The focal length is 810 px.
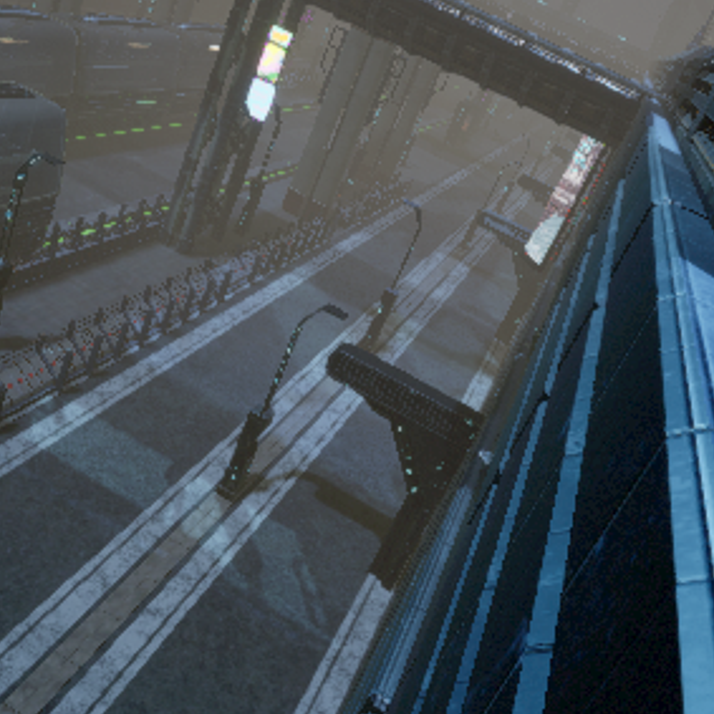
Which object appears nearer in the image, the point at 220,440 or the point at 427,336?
the point at 220,440

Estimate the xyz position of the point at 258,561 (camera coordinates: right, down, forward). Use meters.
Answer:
(-2.17, 4.53, 18.56)

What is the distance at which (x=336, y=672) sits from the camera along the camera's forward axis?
55.1 ft

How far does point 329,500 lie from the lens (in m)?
21.4

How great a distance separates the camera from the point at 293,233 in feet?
114

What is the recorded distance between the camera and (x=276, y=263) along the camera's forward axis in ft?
107

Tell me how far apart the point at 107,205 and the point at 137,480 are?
18477mm

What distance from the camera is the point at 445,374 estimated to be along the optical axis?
3040cm

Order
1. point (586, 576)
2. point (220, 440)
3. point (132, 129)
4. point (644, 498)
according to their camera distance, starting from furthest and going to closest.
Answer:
point (132, 129)
point (220, 440)
point (586, 576)
point (644, 498)

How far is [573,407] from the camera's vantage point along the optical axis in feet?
15.5

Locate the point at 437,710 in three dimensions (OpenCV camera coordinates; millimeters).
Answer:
(400, 1696, 4009)

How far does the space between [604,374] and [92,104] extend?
3650cm

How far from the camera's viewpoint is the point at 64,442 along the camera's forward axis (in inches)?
764

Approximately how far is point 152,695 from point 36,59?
92.2 ft

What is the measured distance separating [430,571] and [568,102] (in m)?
17.3

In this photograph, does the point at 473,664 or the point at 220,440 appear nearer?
the point at 473,664

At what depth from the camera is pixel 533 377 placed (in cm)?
972

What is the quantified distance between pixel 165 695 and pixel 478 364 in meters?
20.1

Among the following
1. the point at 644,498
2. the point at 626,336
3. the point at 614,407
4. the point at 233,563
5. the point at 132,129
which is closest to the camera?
the point at 644,498

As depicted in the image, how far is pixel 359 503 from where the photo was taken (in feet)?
71.4

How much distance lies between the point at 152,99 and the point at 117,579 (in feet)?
98.8

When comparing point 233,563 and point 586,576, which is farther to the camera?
point 233,563

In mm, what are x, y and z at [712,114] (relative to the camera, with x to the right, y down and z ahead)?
(4291, -2927, 9389)
